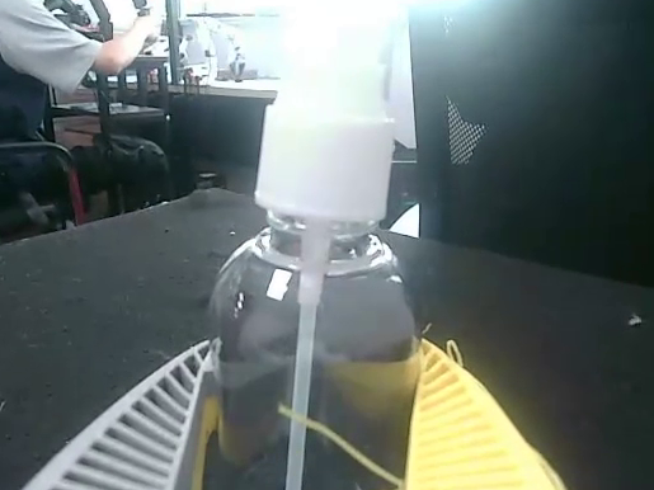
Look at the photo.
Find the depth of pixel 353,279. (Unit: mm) 104mm.
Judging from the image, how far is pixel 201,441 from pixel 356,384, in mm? 30mm.
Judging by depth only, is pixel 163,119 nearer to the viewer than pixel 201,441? Nope.
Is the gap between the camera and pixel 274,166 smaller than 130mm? Yep.
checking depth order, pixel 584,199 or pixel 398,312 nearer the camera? Pixel 398,312.
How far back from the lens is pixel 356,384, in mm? 103mm.
